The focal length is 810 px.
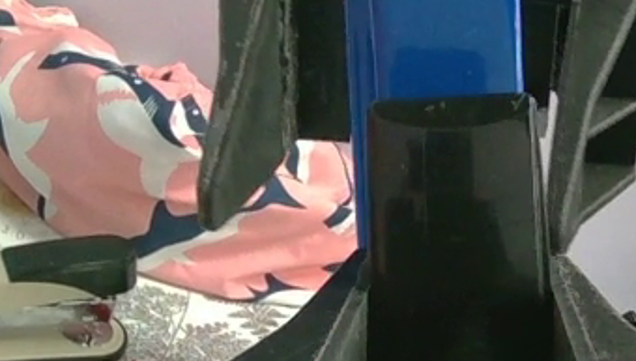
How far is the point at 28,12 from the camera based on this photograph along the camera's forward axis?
672 mm

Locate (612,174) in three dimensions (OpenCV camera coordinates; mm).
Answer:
(87, -2, 228)

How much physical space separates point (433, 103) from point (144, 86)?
1.335 feet

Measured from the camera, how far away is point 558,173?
183mm

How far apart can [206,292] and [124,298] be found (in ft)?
0.186

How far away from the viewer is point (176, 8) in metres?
0.707

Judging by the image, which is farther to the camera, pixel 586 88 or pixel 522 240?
pixel 586 88

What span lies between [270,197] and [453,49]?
43.4cm

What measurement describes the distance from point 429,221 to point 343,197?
49.8 cm

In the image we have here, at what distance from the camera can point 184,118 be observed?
1.688 ft

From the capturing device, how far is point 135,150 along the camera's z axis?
50.6 centimetres

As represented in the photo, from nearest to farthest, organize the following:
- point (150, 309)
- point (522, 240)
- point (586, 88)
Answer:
point (522, 240) < point (586, 88) < point (150, 309)

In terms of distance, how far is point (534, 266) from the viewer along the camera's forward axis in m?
0.116

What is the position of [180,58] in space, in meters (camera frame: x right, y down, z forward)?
(-0.113, -0.105, 0.725)

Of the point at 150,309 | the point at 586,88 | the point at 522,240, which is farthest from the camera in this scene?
the point at 150,309

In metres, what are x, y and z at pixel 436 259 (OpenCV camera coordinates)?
(0.018, 0.012, 0.118)

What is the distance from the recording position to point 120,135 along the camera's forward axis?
505mm

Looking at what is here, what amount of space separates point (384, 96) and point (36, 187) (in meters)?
0.472

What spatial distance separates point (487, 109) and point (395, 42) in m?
0.018

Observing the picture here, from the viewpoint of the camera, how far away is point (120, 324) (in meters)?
0.507

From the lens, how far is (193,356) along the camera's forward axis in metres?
0.522
